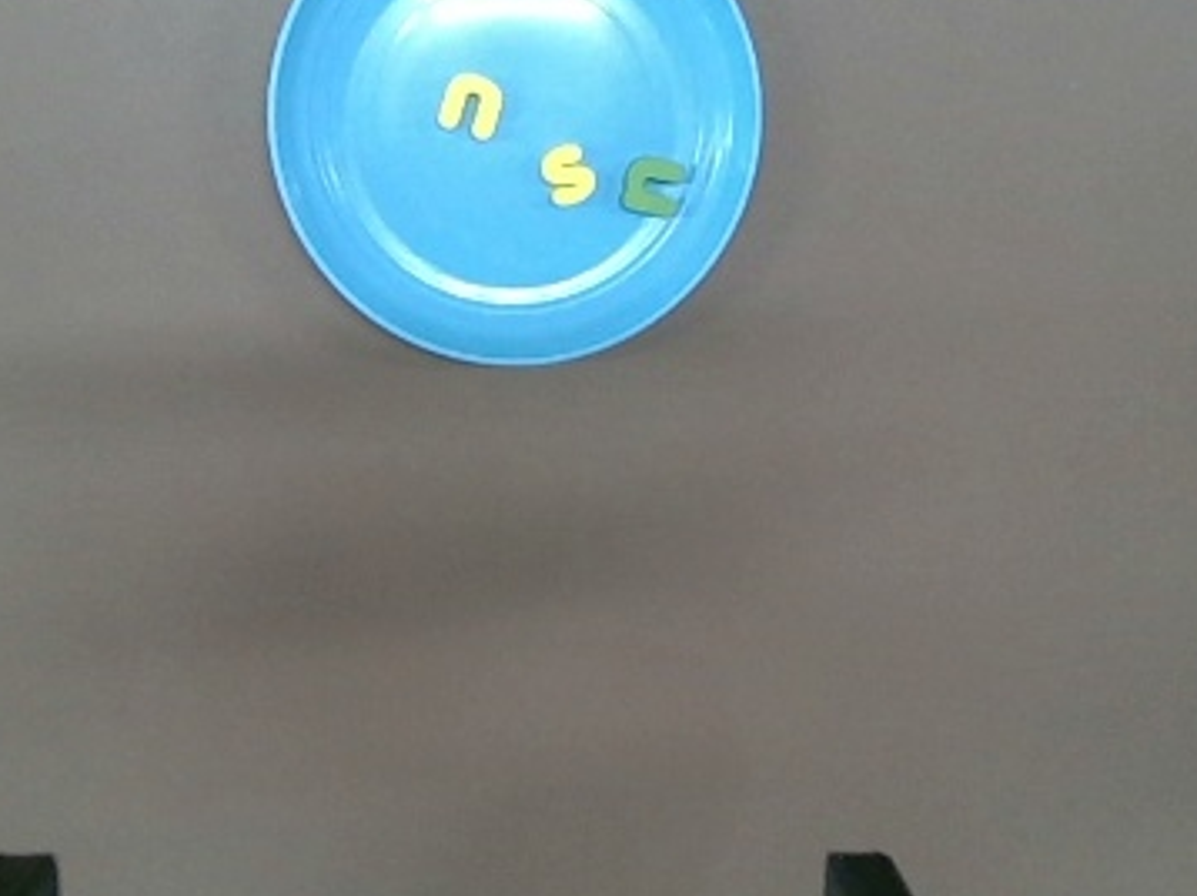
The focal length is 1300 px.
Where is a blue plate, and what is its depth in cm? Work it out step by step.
Pixel: (513, 108)
Edge pixels: (269, 113), (760, 113)
Size in pixels = 760 - 269 = 491 px
Physical size ≈ 19.7 cm
Depth = focal length · physical size / size in pixels = 1300 · 19.7 / 491 = 52.2 cm
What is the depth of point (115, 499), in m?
0.565
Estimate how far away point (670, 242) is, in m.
0.547
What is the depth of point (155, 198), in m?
0.535
